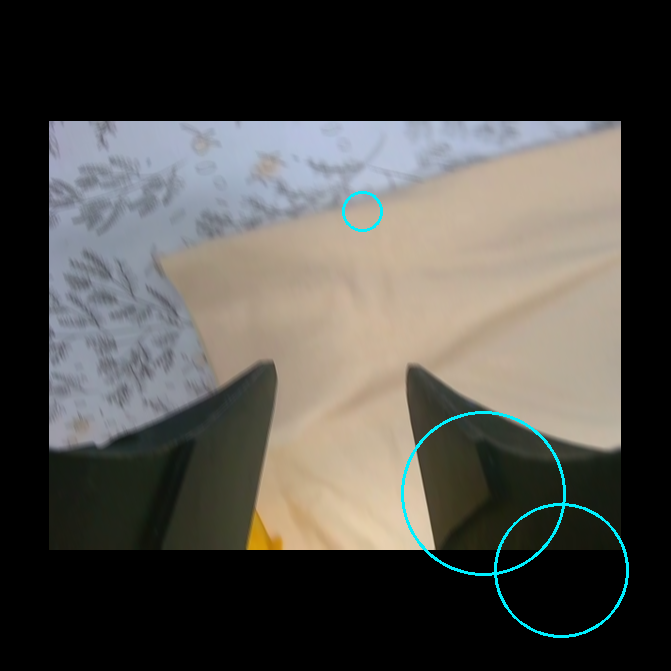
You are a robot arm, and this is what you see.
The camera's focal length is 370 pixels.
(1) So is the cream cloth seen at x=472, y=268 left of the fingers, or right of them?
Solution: right
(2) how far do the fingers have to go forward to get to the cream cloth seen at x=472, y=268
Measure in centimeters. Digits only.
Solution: 11.5
